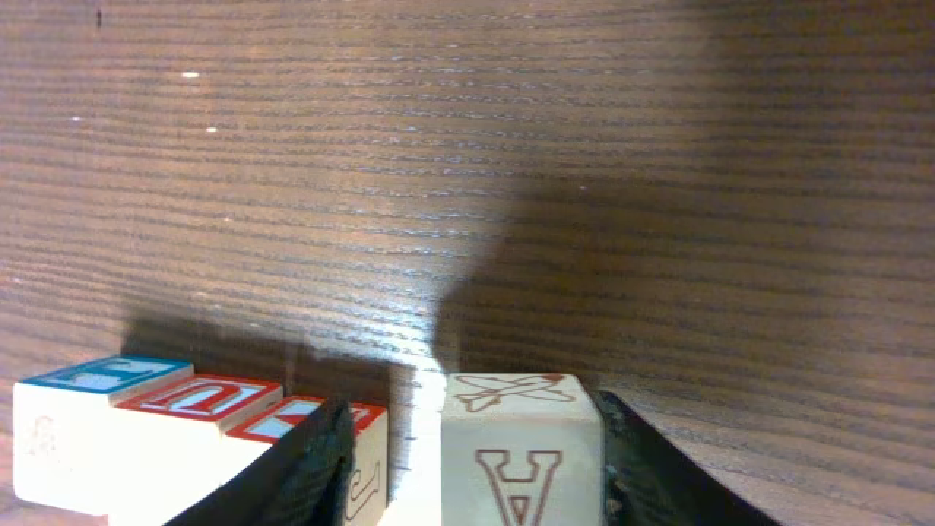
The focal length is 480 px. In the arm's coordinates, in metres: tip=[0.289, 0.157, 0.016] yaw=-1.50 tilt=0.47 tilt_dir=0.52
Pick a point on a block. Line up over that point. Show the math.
Block: pixel (520, 418)
Where the gripper would land: (462, 435)
Error right in the image: about 0.013 m
Error up in the image: about 0.007 m
Image right, in the arm's axes = (cos(yaw), sin(yaw)) = (cos(-1.50), sin(-1.50)) = (0.071, -0.997)
Image up, in the arm's axes = (-sin(yaw), cos(yaw)) = (0.997, 0.071)
Move = error right * image right + error up * image up = 0.013 * (0.071, -0.997) + 0.007 * (0.997, 0.071) = (0.008, -0.012) m
New position = tip + move = (0.289, 0.157) + (0.008, -0.012) = (0.297, 0.145) m
Distance to move = sqrt(0.008^2 + (-0.012)^2) = 0.014 m
Lined up before moving (within 0.02 m)? 0.014 < 0.02, so yes
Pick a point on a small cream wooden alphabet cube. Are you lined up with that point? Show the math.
Small cream wooden alphabet cube: pixel (63, 401)
Where the gripper would land: (462, 435)
Error right in the image: about -0.100 m
Error up in the image: about 0.000 m
Image right, in the arm's axes = (cos(yaw), sin(yaw)) = (cos(-1.50), sin(-1.50)) = (0.071, -0.997)
Image up, in the arm's axes = (-sin(yaw), cos(yaw)) = (0.997, 0.071)
Move = error right * image right + error up * image up = -0.100 * (0.071, -0.997) + 0.000 * (0.997, 0.071) = (-0.007, 0.100) m
New position = tip + move = (0.289, 0.157) + (-0.007, 0.100) = (0.282, 0.257) m
Distance to move = sqrt((-0.007)^2 + 0.100^2) = 0.100 m
Lined up (within 0.02 m)? 0.100 >= 0.02, so no
